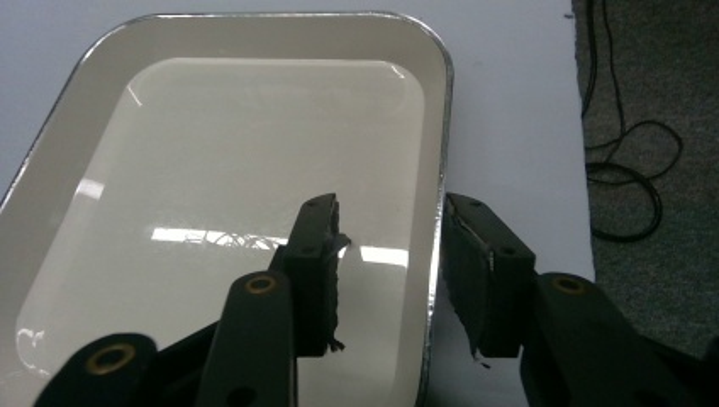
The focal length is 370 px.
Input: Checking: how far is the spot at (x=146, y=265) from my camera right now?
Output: The camera is 13.5 cm from the spot at (x=146, y=265).
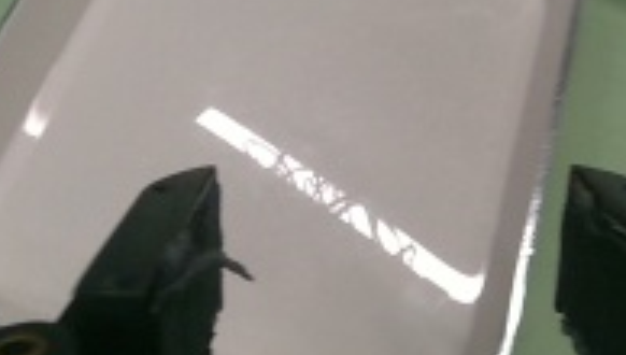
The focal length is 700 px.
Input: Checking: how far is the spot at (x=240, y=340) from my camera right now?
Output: The camera is 16.2 cm from the spot at (x=240, y=340).
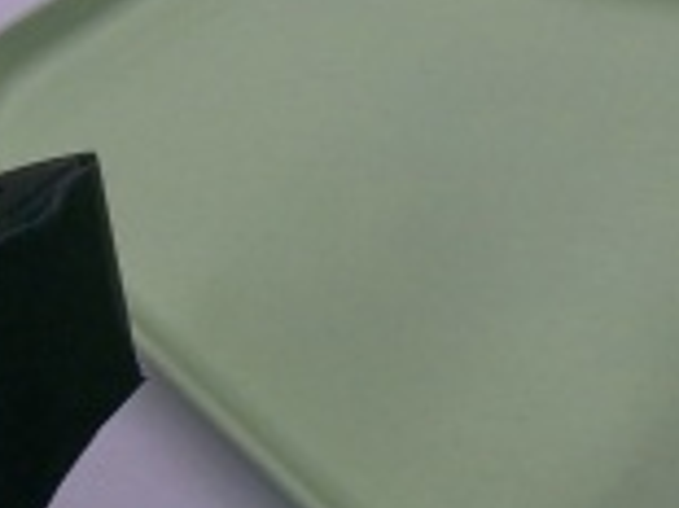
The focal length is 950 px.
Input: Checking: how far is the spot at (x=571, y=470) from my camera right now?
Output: The camera is 16.9 cm from the spot at (x=571, y=470).
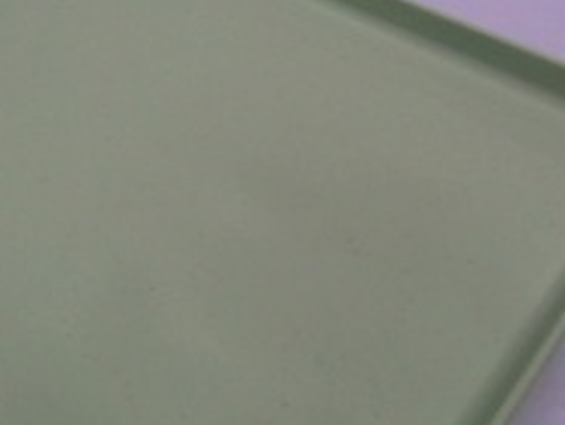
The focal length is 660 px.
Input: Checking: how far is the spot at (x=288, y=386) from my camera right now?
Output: The camera is 16.8 cm from the spot at (x=288, y=386).
